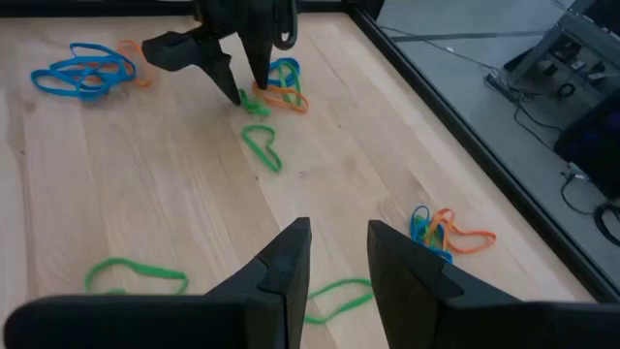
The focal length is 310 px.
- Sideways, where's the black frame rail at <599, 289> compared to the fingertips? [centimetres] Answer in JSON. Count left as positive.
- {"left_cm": -31.2}
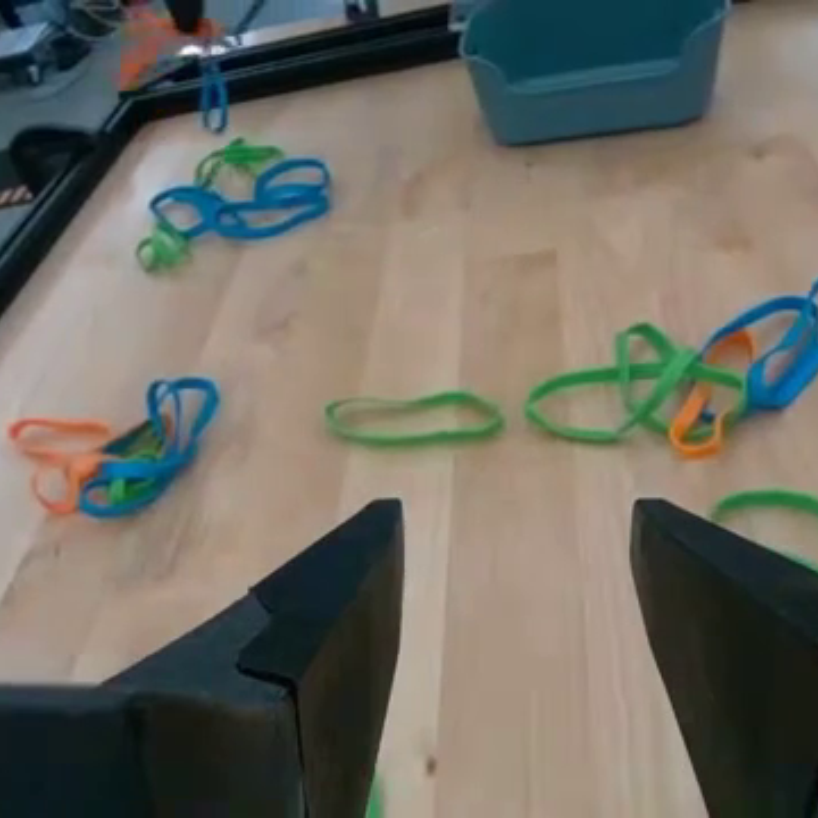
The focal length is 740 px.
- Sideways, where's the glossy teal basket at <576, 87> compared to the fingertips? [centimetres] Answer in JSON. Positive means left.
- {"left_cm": -5.9}
